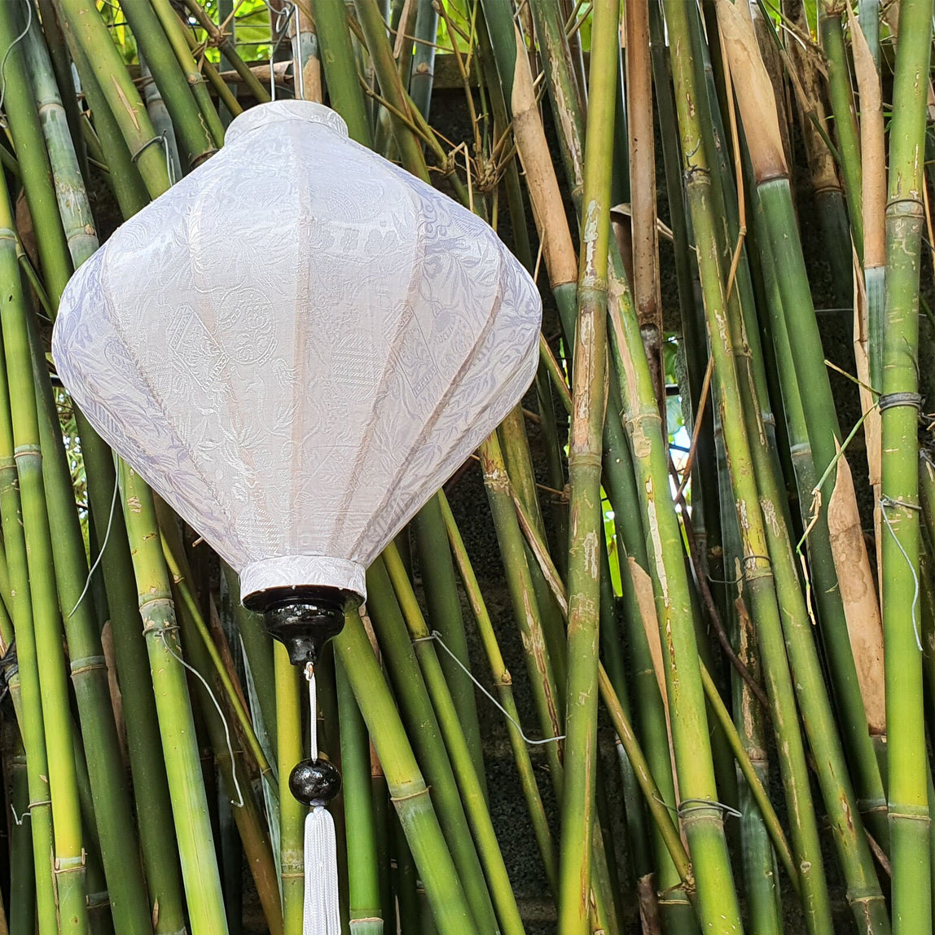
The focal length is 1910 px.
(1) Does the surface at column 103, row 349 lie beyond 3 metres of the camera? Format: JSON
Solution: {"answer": false}
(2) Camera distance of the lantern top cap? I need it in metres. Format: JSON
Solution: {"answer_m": 1.37}
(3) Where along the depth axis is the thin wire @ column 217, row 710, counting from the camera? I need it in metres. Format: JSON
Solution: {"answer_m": 1.59}
